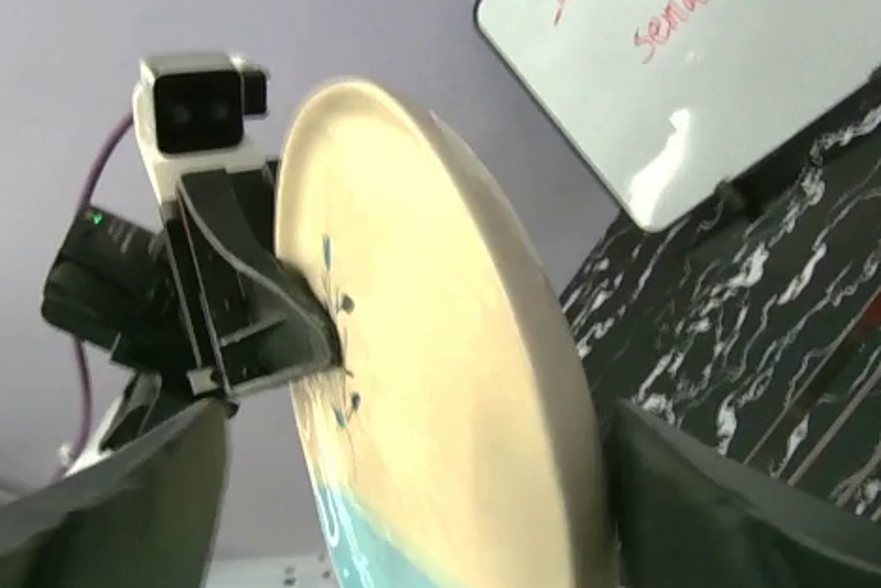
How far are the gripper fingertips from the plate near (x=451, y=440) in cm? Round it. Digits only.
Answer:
4
